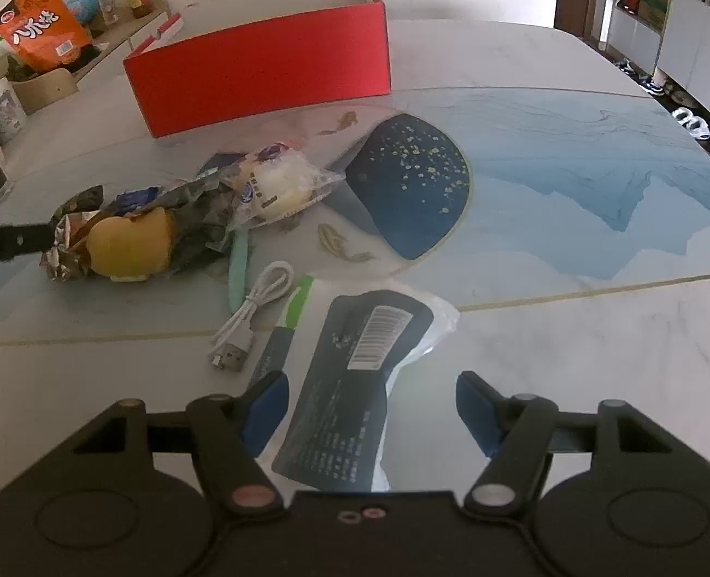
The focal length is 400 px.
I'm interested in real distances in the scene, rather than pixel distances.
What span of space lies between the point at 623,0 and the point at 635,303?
3.034 m

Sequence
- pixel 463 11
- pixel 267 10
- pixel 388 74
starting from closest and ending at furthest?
1. pixel 388 74
2. pixel 267 10
3. pixel 463 11

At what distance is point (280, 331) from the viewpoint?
0.205 m

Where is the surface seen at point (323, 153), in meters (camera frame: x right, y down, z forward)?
(-0.029, -0.121, 0.350)

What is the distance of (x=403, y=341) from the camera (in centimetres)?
16.0

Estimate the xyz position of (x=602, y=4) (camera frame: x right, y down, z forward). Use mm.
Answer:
(1778, -2088, 2018)

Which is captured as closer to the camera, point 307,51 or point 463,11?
point 307,51

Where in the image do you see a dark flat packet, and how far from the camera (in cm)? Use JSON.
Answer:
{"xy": [352, 381], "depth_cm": 15.7}

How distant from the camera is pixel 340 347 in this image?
0.178 meters

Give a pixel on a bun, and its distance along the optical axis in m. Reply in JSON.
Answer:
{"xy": [281, 184], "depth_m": 0.266}

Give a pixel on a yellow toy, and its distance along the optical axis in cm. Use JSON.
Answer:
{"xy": [128, 244], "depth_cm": 24.9}

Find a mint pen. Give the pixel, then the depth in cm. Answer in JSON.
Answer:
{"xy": [237, 266], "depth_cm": 26.6}

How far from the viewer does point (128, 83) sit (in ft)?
1.895

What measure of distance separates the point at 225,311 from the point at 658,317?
28.7cm

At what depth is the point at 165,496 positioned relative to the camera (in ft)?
0.174

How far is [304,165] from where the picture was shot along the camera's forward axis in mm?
270

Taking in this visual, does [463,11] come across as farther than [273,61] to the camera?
Yes

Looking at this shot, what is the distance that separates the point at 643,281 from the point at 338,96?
0.345m

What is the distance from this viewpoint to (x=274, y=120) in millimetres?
398

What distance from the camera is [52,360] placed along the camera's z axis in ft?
0.804

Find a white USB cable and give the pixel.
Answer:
[240, 335]

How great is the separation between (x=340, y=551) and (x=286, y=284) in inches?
8.63
